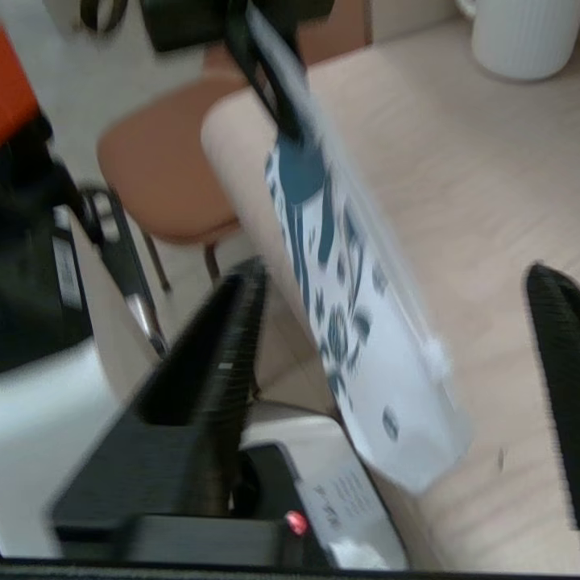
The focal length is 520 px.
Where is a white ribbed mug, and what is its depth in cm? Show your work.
Pixel: (528, 36)
Edges: (470, 40), (576, 40)
Span in the image = 576 − 470 = 106 px
Actual span ≈ 9.0 cm
Distance = focal length × actual span ÷ span in the image = 520 × 9.0 ÷ 106 = 44.2 cm
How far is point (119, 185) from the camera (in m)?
0.938
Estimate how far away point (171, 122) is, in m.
1.034
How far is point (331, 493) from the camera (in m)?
0.782
